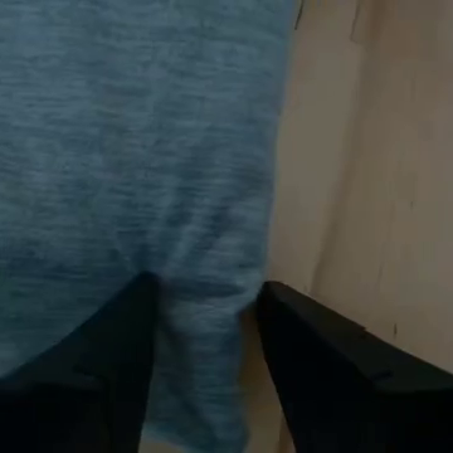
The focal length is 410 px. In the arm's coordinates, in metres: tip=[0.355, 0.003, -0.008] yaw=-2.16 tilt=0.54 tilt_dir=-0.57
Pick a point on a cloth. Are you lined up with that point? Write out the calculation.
Cloth: pixel (201, 313)
Going straight down, the gripper lands at: (217, 301)
Gap right in the picture ~ -0.004 m
Gap up in the picture ~ -0.003 m
Picture right, in the arm's axes = (cos(yaw), sin(yaw)) = (cos(-2.16), sin(-2.16)) = (-0.556, -0.831)
Picture up, in the arm's axes = (-sin(yaw), cos(yaw)) = (0.831, -0.556)
Move = gap right * picture right + gap up * picture up = -0.004 * (-0.556, -0.831) + (-0.003) * (0.831, -0.556) = (0.000, 0.005) m
New position = tip + move = (0.355, 0.003) + (0.000, 0.005) = (0.355, 0.008) m
Distance to move = sqrt(0.000**2 + 0.005**2) = 0.005 m
Lined up (within 0.02 m)? 0.005 < 0.02, so yes
